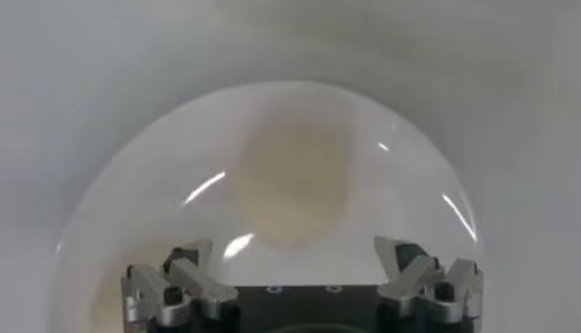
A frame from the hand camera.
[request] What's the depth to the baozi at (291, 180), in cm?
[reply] 30 centimetres
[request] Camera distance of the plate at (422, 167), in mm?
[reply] 316 millimetres
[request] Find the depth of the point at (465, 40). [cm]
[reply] 33 centimetres
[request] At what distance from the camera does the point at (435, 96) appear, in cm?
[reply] 33 centimetres
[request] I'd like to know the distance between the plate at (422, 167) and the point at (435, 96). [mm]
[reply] 60 millimetres
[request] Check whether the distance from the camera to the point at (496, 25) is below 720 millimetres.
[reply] yes
